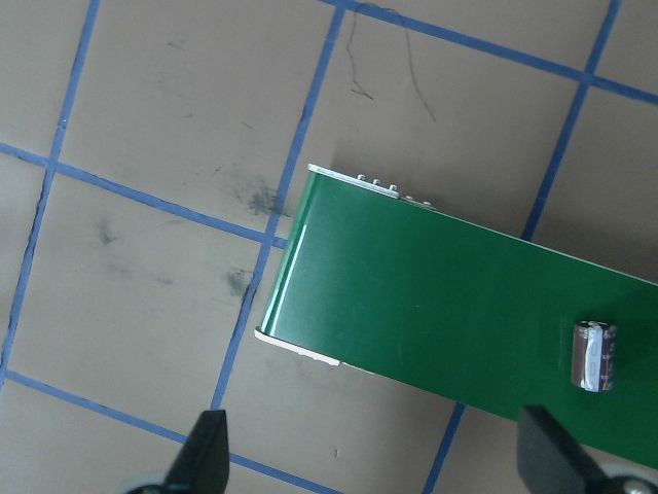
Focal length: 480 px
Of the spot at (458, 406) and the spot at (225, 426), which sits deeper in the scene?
It would be the spot at (458, 406).
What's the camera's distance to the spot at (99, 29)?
It's 48.1 centimeters away.
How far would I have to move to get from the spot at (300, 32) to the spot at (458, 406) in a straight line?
Around 40.5 centimeters, point to point.
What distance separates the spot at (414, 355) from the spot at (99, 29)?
Best guess: 44.6 centimeters.
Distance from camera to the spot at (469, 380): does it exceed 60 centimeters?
Nope.
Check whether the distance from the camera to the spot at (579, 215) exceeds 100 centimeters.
Nope.
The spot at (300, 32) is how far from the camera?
It's about 46.4 centimeters away.
